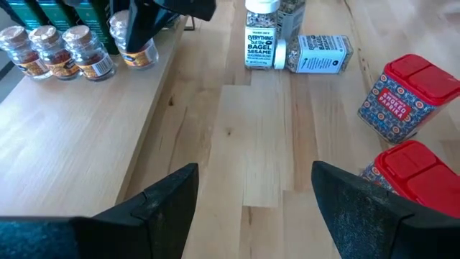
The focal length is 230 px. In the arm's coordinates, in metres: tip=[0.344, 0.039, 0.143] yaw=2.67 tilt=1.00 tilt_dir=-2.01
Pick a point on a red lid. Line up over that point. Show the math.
Red lid: at (419, 175)
Spot straight below the gripper: (250, 244)
Offset right in the picture ≈ 0.131 m
Offset up in the picture ≈ 0.030 m
Picture right, in the arm's axes = (cos(yaw), sin(yaw)) = (cos(2.67), sin(2.67)) = (-0.891, 0.454)
Picture up, in the arm's axes = (-sin(yaw), cos(yaw)) = (-0.454, -0.891)
Move = offset right · picture right + offset up · picture up = 0.131 · (-0.891, 0.454) + 0.030 · (-0.454, -0.891) = (-0.130, 0.033) m
Goal = tip + move = (0.344, 0.039) + (-0.130, 0.033) = (0.214, 0.072) m
Length of the move = √((-0.130)² + 0.033²) = 0.134 m
Already lined up (within 0.02 m)? 0.134 ≥ 0.02, so no
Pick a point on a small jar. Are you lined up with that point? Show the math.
Small jar: at (85, 47)
Spot straight below the gripper: (250, 244)
Offset right in the picture ≈ -0.186 m
Offset up in the picture ≈ 0.190 m
Picture right, in the arm's axes = (cos(yaw), sin(yaw)) = (cos(2.67), sin(2.67)) = (-0.891, 0.454)
Picture up, in the arm's axes = (-sin(yaw), cos(yaw)) = (-0.454, -0.891)
Move = offset right · picture right + offset up · picture up = -0.186 · (-0.891, 0.454) + 0.190 · (-0.454, -0.891) = (0.079, -0.254) m
Goal = tip + move = (0.344, 0.039) + (0.079, -0.254) = (0.423, -0.215) m
Length of the move = √(0.079² + (-0.254)²) = 0.266 m
Lined up (within 0.02 m)? 0.266 ≥ 0.02, so no
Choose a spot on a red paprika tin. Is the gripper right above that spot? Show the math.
Red paprika tin: at (415, 88)
Spot straight below the gripper: (250, 244)
Offset right in the picture ≈ 0.172 m
Offset up in the picture ≈ 0.123 m
Picture right, in the arm's axes = (cos(yaw), sin(yaw)) = (cos(2.67), sin(2.67)) = (-0.891, 0.454)
Picture up, in the arm's axes = (-sin(yaw), cos(yaw)) = (-0.454, -0.891)
Move = offset right · picture right + offset up · picture up = 0.172 · (-0.891, 0.454) + 0.123 · (-0.454, -0.891) = (-0.209, -0.032) m
Goal = tip + move = (0.344, 0.039) + (-0.209, -0.032) = (0.135, 0.007) m
Length of the move = √((-0.209)² + (-0.032)²) = 0.211 m
Lined up (within 0.02 m)? 0.211 ≥ 0.02, so no
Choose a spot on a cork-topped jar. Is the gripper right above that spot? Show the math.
Cork-topped jar: at (48, 43)
Spot straight below the gripper: (250, 244)
Offset right in the picture ≈ -0.229 m
Offset up in the picture ≈ 0.194 m
Picture right, in the arm's axes = (cos(yaw), sin(yaw)) = (cos(2.67), sin(2.67)) = (-0.891, 0.454)
Picture up, in the arm's axes = (-sin(yaw), cos(yaw)) = (-0.454, -0.891)
Move = offset right · picture right + offset up · picture up = -0.229 · (-0.891, 0.454) + 0.194 · (-0.454, -0.891) = (0.116, -0.277) m
Goal = tip + move = (0.344, 0.039) + (0.116, -0.277) = (0.460, -0.238) m
Length of the move = √(0.116² + (-0.277)²) = 0.300 m
Lined up (within 0.02 m)? 0.300 ≥ 0.02, so no
